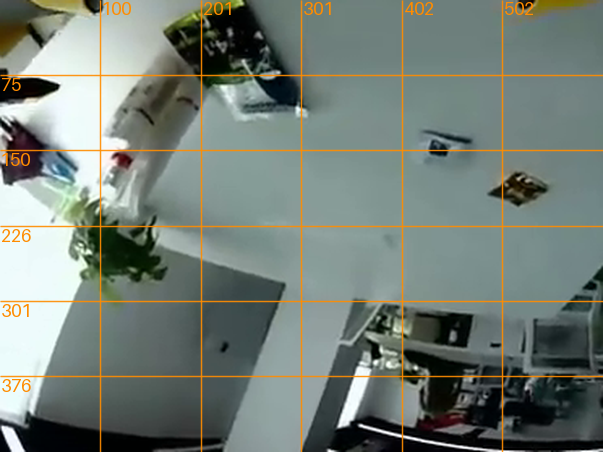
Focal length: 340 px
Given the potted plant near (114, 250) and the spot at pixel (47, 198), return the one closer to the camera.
the potted plant near (114, 250)
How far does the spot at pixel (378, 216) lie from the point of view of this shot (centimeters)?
about 57 centimetres
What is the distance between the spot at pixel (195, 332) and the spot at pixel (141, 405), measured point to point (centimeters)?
about 98 centimetres
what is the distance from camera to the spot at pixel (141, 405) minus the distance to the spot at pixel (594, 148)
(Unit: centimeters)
about 250 centimetres
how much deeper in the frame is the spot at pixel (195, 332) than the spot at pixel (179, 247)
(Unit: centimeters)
about 163 centimetres
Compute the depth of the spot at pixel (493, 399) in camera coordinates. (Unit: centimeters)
about 353 centimetres
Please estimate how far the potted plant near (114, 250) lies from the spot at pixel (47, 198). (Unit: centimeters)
about 162 centimetres
